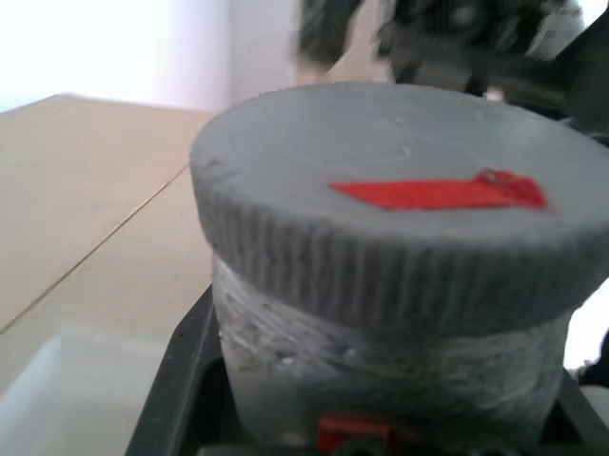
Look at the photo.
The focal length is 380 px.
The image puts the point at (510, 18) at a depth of 11 centimetres.
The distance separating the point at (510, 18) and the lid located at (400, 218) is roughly 10 centimetres.
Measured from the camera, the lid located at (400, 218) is 5 centimetres away.
